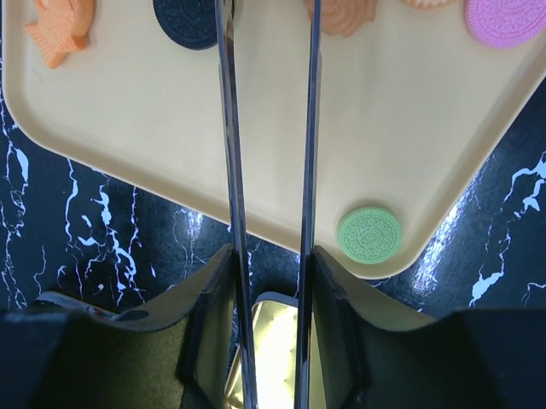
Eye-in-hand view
Say the tray near x=421, y=100 is blown rightward. Does it drift toward the edge or the middle of the image?
The edge
If the arm must stay on the far side of the pink cookie near x=499, y=23 from the orange fish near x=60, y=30, which side of the pink cookie near x=499, y=23 should it be on, right or left?
Right
In a per-half count of items, which half's total, left or right, does the orange fish add to?
Left
If the pink cookie near x=499, y=23 were packed so it is in the same image column as the orange cookie near x=342, y=16, would that mean pushing it right?
No
